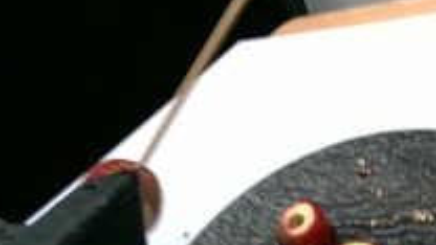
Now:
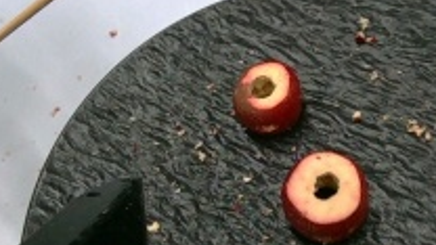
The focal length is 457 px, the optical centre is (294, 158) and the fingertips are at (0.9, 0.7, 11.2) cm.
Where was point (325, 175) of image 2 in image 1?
out of view
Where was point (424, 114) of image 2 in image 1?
[423, 204]
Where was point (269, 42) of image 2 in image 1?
[298, 198]
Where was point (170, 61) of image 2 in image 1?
[228, 232]
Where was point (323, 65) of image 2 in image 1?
[341, 200]
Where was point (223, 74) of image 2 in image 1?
[268, 229]
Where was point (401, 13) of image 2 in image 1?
[386, 147]
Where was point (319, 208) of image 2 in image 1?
out of view
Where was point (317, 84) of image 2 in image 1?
[340, 214]
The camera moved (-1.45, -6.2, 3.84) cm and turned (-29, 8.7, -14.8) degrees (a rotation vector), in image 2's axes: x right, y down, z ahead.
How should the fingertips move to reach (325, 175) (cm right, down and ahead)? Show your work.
Same point in image 1: out of view, so can't triangulate
Estimated depth ≈ 15.8 cm
Right of the camera = (x - centre x) × depth / focal length = (325 - 294) × 15.8 / 457 = 1.1 cm
Down from the camera = (y - centre y) × depth / focal length = (175 - 158) × 15.8 / 457 = 0.6 cm
Offset = (right, down, depth) - fingertips = (1.1, 0.6, 15.8) - (0.9, 0.7, 11.2) = (0.2, -0.1, 4.6) cm
If I closed now, would that point be between the fingertips? no
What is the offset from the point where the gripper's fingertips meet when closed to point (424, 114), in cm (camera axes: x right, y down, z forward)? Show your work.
Same point in image 1: (423, 204)
Lens distortion: small
With the camera's turn undone = (423, 204) rotated by (29, -8.7, 14.8) degrees = (370, -9)
Parallax in y = -9 - 114 = -123 px
Pixels from centre = -9 - 158 = -167 px
Depth = (focal length × move down - pixels from centre × move ahead) / parallax = (457 × (-6.2) - (-167) × 3.84) / (-123) = (-2833.4 - (-641.28)) / (-123) = -2192.12 / (-123) = 17.8 cm
Right of the camera = (x - centre x) × depth / focal length = (424 - 294) × 17.8 / 457 = 5.1 cm
Down from the camera = (y - centre y) × depth / focal length = (114 - 158) × 17.8 / 457 = -1.7 cm
Offset = (right, down, depth) - fingertips = (5.1, -1.7, 17.8) - (0.9, 0.7, 11.2) = (4.2, -2.4, 6.6) cm
If I closed now, would that point be between the fingertips? no
